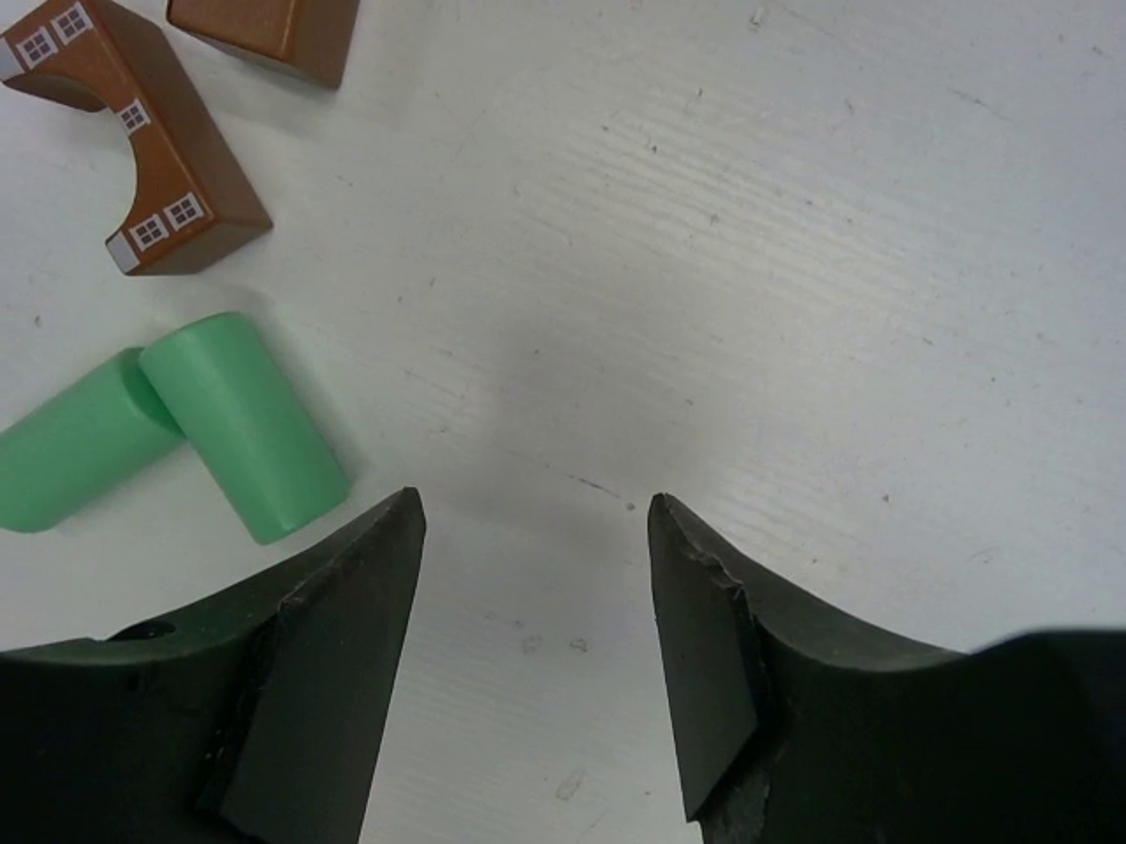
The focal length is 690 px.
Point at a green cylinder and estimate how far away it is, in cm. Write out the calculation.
Location: (220, 385)
Edges: (185, 328), (309, 522)
Size in pixels = sqrt((309 - 185)^2 + (522 - 328)^2) = 230 px
Actual size ≈ 5.9 cm
Depth = focal length * actual size / size in pixels = 690 * 5.9 / 230 = 17.7 cm
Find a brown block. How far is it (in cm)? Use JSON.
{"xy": [88, 53], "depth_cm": 15.6}
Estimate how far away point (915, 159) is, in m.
0.175
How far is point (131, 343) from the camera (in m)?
0.203
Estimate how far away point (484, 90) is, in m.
0.180
